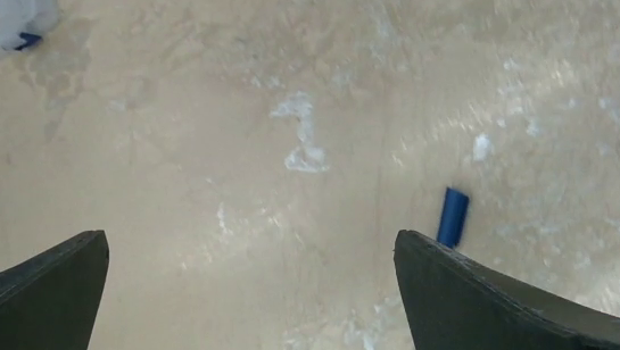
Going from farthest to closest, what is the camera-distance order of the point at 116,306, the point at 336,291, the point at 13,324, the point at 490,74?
the point at 116,306
the point at 336,291
the point at 490,74
the point at 13,324

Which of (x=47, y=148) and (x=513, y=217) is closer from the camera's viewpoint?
(x=513, y=217)

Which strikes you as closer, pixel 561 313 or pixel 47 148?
pixel 561 313

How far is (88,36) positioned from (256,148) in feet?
0.617

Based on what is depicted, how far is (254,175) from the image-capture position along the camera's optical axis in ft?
1.194

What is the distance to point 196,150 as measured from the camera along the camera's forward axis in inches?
14.89

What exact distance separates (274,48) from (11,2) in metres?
0.248

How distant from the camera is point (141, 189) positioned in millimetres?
395

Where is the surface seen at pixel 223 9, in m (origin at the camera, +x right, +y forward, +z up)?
(-0.066, 0.365, 0.125)

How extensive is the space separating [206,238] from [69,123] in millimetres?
167

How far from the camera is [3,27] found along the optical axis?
40.2 cm

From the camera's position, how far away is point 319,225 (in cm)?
35.1

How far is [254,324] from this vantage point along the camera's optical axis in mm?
370

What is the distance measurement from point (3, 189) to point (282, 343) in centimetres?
30.7

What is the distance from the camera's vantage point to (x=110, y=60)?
0.400 m

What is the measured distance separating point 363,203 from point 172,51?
0.191 metres

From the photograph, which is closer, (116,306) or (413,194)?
(413,194)

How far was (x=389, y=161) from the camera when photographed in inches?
13.12

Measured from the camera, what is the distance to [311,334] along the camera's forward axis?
1.169ft

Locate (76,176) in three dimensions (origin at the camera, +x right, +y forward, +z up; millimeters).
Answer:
(-207, 417, -2)

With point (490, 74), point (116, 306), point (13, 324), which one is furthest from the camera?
point (116, 306)

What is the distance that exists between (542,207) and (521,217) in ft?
0.041

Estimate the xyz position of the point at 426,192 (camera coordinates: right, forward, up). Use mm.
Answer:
(73, 327, -11)
